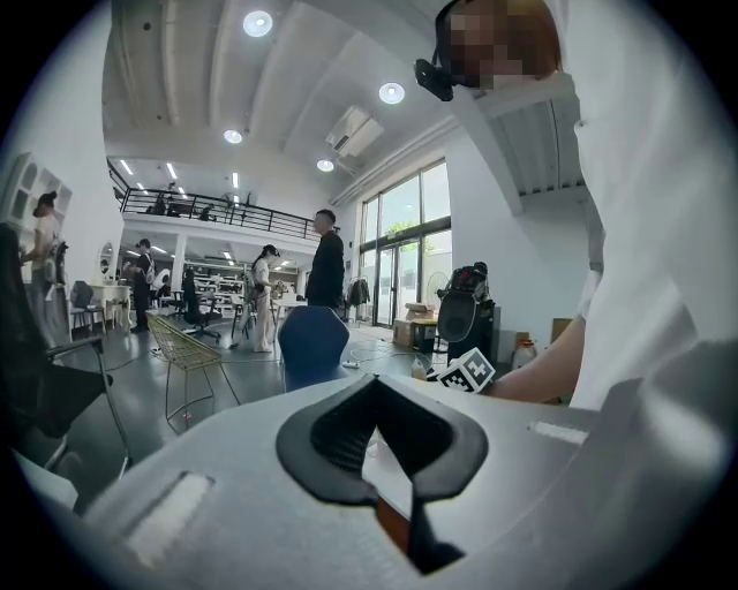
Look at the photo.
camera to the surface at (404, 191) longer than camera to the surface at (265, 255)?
yes
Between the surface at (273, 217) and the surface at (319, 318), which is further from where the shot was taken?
the surface at (273, 217)
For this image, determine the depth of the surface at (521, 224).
2.18m
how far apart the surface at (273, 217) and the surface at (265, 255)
3.37m
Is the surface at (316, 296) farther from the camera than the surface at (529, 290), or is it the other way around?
the surface at (529, 290)
